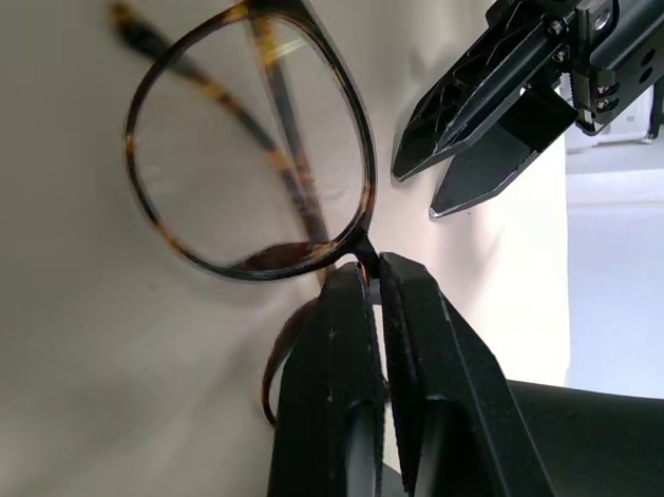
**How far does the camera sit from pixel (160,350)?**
0.086 meters

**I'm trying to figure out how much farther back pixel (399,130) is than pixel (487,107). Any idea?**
0.029 meters

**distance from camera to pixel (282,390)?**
0.062 meters

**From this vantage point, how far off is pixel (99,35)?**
0.077 meters

